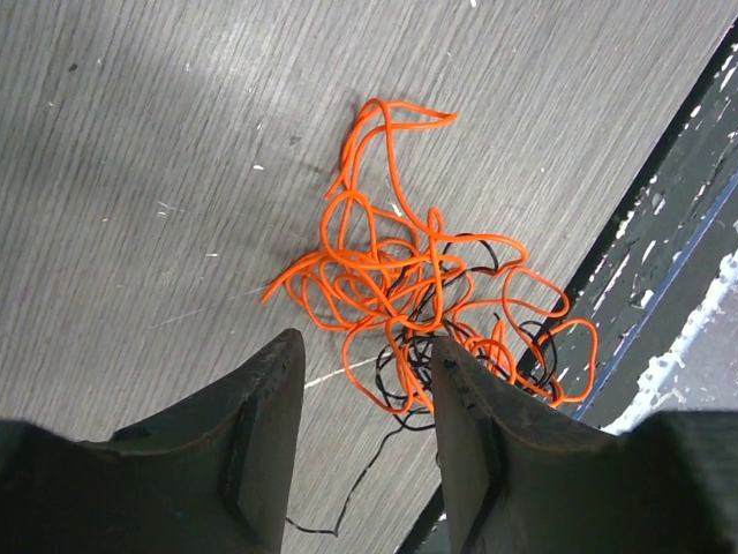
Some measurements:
real distance the surface at (299, 50) to the surface at (345, 256): 7.4 centimeters
the surface at (284, 135) range from camera: 16.8 centimeters
the surface at (299, 50) depth (from camera): 15.9 centimeters
range to the surface at (400, 230): 20.3 centimeters
the surface at (88, 199) depth (from camera): 15.3 centimeters
the surface at (400, 230) → the surface at (88, 199) length: 11.1 centimeters
depth at the surface at (123, 171): 15.3 centimeters
more distant of the surface at (345, 256) / the surface at (394, 486): The surface at (394, 486)
